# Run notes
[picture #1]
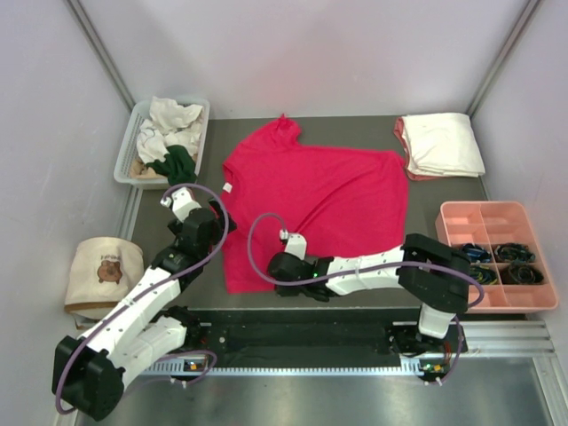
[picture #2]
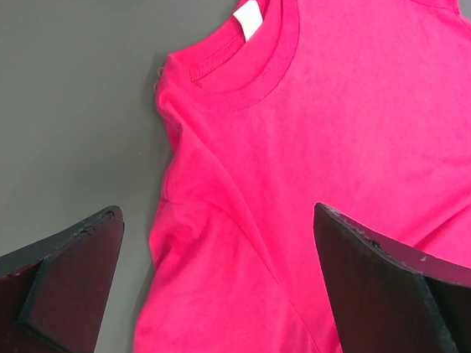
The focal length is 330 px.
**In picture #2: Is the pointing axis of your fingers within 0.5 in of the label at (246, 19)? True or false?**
False.

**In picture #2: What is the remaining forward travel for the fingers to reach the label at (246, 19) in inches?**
8.5 in.

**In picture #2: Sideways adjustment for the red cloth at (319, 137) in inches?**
Right 3.9 in.

